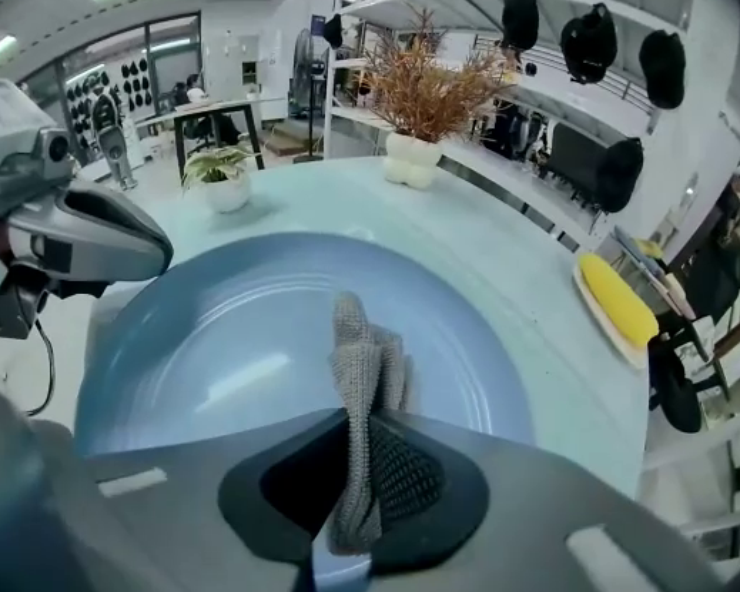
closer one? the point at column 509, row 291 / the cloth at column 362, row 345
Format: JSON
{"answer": "cloth at column 362, row 345"}
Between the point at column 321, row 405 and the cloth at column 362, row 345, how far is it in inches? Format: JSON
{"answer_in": 1.7}
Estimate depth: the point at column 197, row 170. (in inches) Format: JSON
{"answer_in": 6.5}
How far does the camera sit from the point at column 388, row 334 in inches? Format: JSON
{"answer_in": 4.8}
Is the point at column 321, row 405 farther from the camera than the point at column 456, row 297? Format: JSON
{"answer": false}
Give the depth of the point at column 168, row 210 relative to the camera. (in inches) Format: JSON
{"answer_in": 8.8}
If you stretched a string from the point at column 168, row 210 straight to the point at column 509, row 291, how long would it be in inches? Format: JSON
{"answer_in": 17.7}
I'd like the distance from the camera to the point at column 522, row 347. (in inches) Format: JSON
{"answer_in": 6.6}
